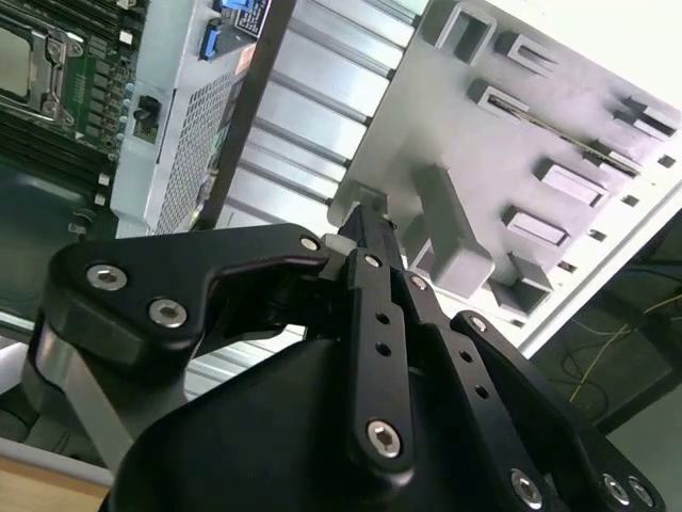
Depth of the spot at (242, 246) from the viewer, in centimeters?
~10 centimeters
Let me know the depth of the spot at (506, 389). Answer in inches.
~4 inches
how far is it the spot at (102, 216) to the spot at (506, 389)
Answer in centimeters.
~36 centimeters
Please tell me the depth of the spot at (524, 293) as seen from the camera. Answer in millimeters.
~394 millimeters
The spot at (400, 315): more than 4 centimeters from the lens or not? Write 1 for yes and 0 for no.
1
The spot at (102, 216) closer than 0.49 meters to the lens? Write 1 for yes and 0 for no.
1
